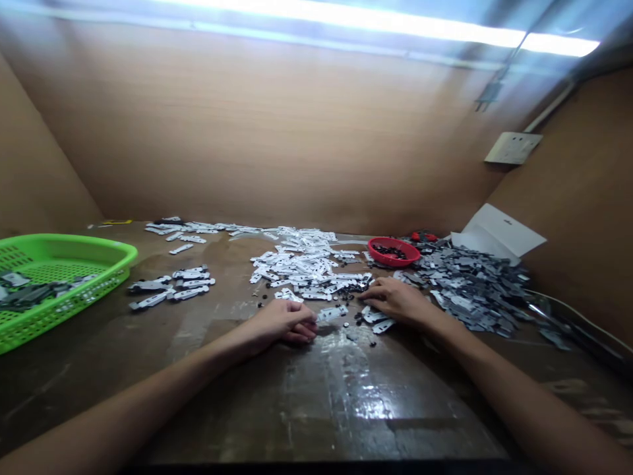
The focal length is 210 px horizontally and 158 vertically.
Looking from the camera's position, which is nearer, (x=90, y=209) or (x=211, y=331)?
(x=211, y=331)

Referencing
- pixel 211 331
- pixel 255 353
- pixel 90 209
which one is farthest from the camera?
pixel 90 209

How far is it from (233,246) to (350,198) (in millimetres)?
397

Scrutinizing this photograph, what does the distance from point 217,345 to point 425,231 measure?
70.6 centimetres

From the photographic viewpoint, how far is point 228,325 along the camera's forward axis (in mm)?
347

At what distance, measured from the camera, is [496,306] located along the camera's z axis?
1.463 feet

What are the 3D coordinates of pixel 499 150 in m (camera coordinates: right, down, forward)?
(0.465, -0.295, 0.535)

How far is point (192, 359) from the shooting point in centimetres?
22.8

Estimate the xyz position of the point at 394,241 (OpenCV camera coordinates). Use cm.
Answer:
(24.0, 1.8, 65.1)

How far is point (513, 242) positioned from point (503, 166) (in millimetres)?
281

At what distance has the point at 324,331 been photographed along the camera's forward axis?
0.36 m

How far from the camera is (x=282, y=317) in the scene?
0.29 m

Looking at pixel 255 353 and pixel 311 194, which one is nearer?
pixel 255 353

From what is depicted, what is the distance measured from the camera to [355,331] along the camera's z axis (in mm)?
363

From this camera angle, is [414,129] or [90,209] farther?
[90,209]

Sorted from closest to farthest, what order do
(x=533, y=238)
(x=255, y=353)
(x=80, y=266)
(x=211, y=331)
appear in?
(x=255, y=353) < (x=211, y=331) < (x=80, y=266) < (x=533, y=238)

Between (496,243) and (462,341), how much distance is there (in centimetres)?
48.2

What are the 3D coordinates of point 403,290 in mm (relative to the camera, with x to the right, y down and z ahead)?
(148, 121, 361)

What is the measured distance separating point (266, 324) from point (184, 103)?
2.078 feet

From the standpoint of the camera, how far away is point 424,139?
53.6cm

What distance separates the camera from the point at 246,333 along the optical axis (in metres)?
0.26

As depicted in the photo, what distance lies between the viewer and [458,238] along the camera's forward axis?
27.62 inches

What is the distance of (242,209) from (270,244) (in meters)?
0.19
